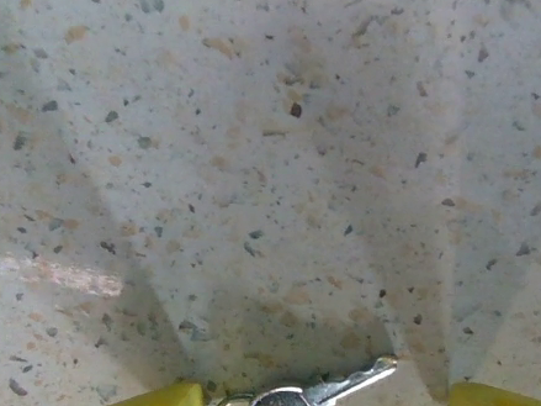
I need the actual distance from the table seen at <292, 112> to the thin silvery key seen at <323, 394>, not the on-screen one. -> Approximately 5.3 centimetres.
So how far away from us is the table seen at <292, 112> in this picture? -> Approximately 7.9 centimetres.
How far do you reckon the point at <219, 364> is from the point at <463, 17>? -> Approximately 7.3 centimetres.
